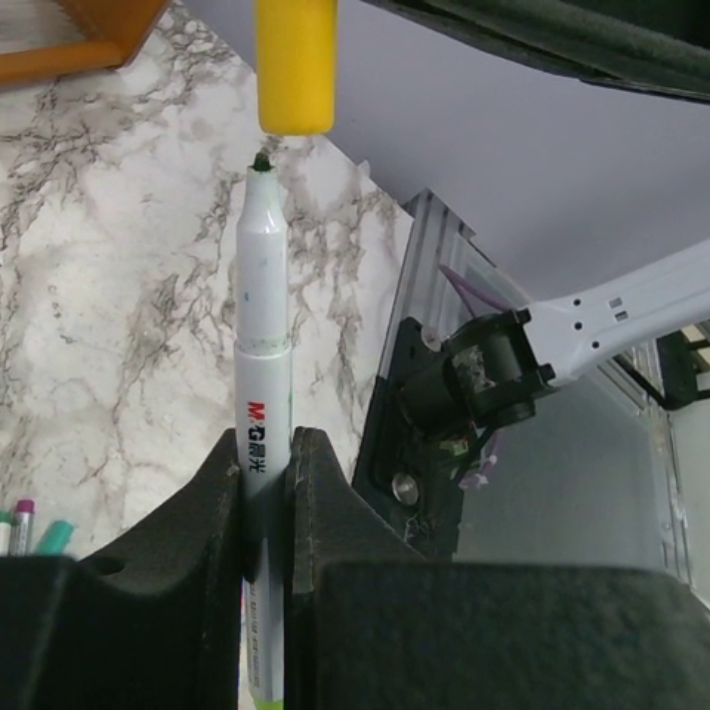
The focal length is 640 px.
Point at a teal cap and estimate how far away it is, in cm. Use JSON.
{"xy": [56, 536], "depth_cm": 35.7}
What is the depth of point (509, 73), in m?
0.651
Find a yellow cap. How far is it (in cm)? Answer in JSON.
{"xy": [301, 51], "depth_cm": 8.5}
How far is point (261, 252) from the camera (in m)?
0.096
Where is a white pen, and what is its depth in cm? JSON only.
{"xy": [261, 346], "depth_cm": 10.1}
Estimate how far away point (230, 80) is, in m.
0.632
